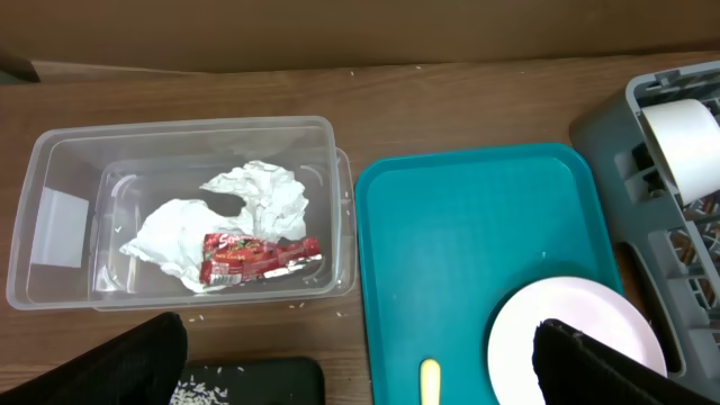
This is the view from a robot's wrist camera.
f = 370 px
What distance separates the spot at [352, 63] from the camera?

51.7 cm

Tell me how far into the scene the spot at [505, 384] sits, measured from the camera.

41.1 cm

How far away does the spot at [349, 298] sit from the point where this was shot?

44.2 cm

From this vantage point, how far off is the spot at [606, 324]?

42.6 cm

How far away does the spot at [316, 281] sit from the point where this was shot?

44.0 cm

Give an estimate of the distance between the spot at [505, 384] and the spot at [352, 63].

45.2 cm

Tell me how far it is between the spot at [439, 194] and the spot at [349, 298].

17.4 cm

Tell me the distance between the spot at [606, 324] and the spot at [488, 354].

14.7 cm

